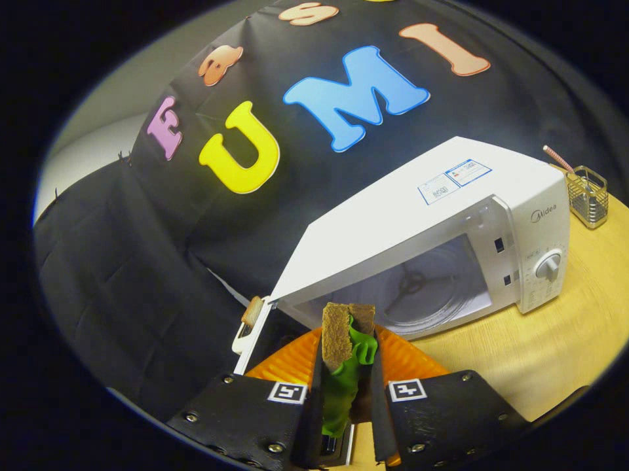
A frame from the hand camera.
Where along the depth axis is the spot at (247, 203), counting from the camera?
approximately 30.2 in
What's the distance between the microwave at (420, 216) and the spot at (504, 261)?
approximately 4.9 in
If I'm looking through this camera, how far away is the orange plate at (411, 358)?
approximately 3.2 in
